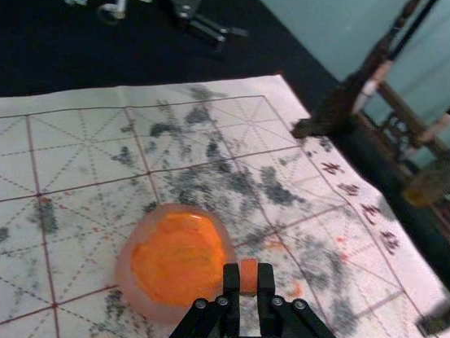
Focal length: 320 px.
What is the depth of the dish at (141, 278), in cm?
26.0
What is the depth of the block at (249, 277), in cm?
14.3
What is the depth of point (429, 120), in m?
0.42
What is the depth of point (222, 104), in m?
0.42
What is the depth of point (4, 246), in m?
0.24
